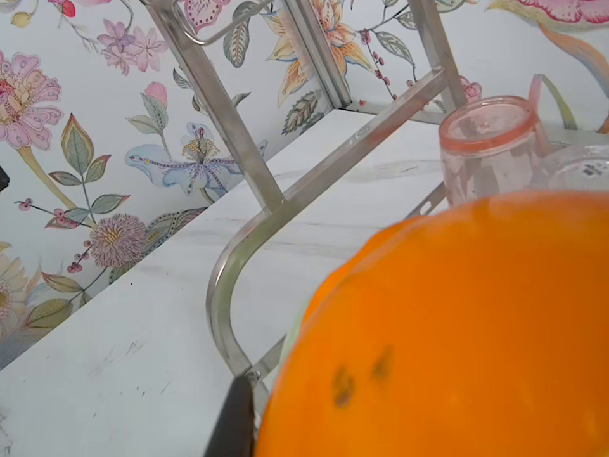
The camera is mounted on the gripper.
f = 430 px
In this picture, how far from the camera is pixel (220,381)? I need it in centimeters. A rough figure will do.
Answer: 40 centimeters
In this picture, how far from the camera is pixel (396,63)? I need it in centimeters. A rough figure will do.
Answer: 62 centimeters
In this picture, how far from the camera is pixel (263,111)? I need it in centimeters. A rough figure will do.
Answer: 74 centimeters
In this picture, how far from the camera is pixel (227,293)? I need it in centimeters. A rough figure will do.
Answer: 26 centimeters
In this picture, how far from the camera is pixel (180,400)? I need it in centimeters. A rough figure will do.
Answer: 41 centimeters
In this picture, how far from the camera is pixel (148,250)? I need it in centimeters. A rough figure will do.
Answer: 72 centimeters
